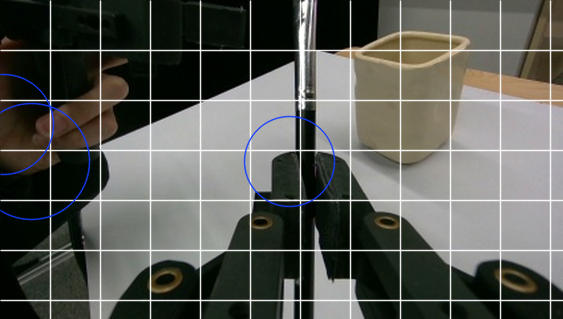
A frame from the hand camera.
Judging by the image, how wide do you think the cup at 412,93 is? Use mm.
95
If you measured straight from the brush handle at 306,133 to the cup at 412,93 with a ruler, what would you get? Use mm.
190
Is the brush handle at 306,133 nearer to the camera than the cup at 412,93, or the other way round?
brush handle
